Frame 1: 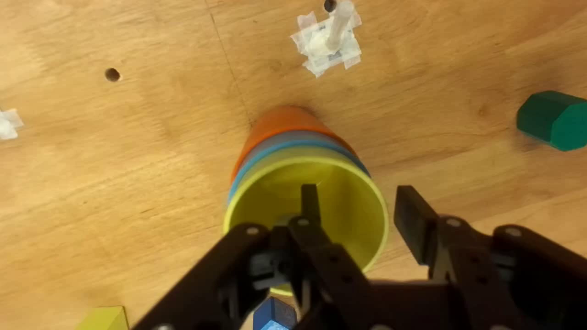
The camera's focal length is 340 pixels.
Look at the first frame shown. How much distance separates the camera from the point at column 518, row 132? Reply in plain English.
Roughly 28.9 cm from the viewpoint.

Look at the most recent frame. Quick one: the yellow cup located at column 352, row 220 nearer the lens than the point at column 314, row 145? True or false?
false

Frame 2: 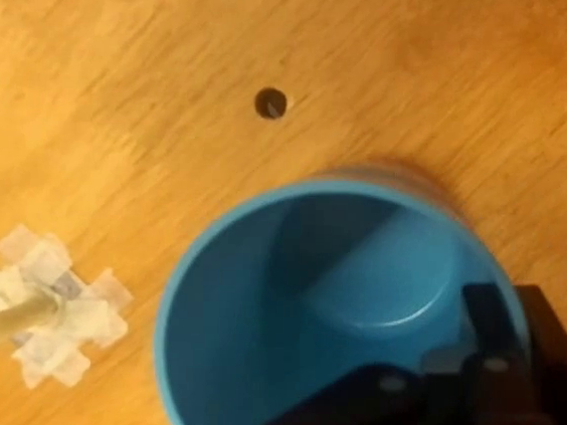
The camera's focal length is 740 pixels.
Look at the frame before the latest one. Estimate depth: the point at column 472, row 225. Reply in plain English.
Around 32.7 cm.

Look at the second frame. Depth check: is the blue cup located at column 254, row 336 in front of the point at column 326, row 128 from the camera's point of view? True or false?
true

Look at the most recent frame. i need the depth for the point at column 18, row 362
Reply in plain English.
The camera is 26.0 cm from the point at column 18, row 362.

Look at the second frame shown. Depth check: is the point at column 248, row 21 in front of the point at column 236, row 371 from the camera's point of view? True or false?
false

